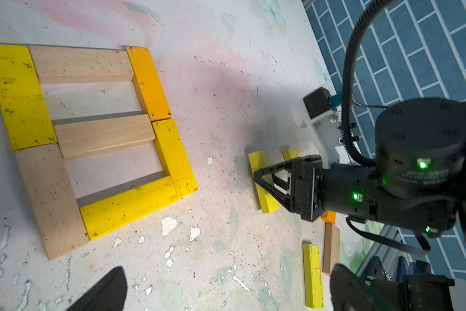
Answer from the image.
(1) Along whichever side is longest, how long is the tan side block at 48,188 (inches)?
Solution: about 3.5 inches
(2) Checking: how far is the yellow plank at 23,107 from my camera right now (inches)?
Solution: about 7.1 inches
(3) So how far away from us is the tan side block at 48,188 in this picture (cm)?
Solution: about 17.5 centimetres
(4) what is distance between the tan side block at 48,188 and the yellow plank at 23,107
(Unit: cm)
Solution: about 7.0 centimetres
